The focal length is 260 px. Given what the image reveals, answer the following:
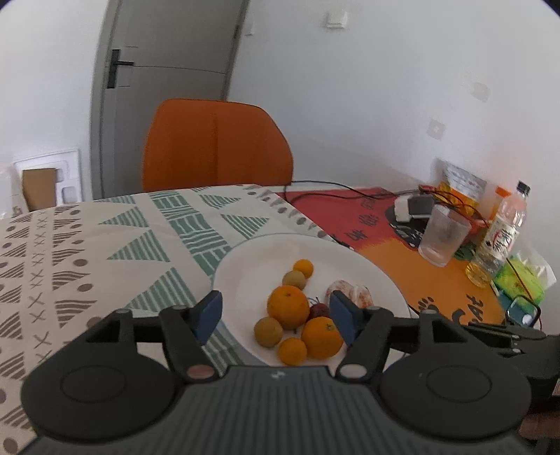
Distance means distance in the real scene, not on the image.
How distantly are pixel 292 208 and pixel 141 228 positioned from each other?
0.251 metres

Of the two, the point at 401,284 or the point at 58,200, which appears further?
the point at 58,200

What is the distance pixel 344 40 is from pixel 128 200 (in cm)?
98.1

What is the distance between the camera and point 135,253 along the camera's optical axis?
28.3cm

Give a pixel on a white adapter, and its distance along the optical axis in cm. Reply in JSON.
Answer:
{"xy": [402, 209], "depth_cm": 56.4}

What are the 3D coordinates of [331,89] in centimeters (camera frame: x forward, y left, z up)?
(92.1, -21.7, 58.3)

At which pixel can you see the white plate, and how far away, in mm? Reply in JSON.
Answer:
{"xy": [245, 252], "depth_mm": 285}

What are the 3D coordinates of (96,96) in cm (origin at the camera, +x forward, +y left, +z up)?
(103.3, 100.9, 76.5)

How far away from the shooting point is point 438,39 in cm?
53.2

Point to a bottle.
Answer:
(504, 223)

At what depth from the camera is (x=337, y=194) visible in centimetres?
64.2

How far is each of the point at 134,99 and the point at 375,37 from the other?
4.217 ft

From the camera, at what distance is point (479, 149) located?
1.802ft

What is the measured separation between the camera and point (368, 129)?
0.840m

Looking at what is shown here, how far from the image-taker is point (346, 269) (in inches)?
12.42

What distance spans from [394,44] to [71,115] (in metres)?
1.589

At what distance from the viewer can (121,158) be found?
1.320 m

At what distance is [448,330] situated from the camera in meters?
0.074

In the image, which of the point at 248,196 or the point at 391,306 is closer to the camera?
the point at 391,306

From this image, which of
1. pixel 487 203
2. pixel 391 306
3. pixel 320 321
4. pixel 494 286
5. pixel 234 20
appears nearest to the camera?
pixel 320 321
